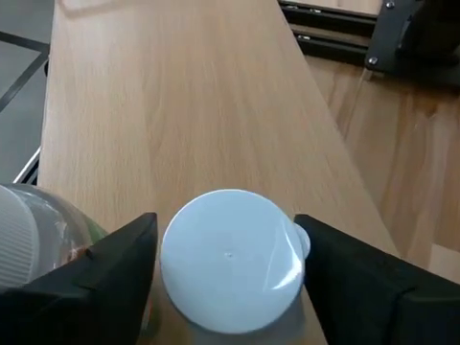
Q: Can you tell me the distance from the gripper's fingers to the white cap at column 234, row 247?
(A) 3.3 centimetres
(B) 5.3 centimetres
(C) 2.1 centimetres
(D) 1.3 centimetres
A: A
